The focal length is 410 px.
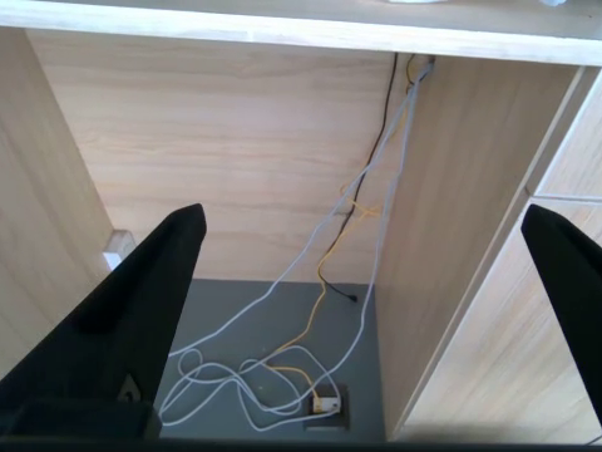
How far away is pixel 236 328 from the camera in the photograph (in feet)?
4.030

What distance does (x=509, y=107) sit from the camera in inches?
17.07

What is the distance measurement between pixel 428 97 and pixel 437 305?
1.232 feet

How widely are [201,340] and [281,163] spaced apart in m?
0.560

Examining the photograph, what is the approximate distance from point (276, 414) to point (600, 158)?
960 mm

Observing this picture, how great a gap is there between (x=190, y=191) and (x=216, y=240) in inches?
7.21

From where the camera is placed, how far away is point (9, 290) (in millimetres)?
837

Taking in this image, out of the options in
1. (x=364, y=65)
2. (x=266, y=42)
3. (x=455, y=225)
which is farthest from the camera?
(x=364, y=65)

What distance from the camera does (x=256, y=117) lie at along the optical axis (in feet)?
3.032

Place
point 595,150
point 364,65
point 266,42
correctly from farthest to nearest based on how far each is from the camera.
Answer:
point 364,65, point 595,150, point 266,42

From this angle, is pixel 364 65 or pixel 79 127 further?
pixel 79 127

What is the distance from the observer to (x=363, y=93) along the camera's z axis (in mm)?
860

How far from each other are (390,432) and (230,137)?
30.55 inches

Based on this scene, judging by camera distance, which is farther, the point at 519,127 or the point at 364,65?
the point at 364,65

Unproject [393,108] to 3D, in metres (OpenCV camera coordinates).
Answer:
(0.195, -0.241, 0.867)

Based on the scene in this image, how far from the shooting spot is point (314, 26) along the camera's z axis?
0.280 m

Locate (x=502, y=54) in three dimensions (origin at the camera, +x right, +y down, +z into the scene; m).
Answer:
(0.139, -0.117, 0.281)

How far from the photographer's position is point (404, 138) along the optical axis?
35.70 inches

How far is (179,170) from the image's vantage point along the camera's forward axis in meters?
1.042

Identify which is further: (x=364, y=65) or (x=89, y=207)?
(x=89, y=207)

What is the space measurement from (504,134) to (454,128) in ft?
0.584

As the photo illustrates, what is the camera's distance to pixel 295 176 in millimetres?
1028

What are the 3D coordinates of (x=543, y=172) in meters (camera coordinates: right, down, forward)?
(0.219, -0.048, 0.363)
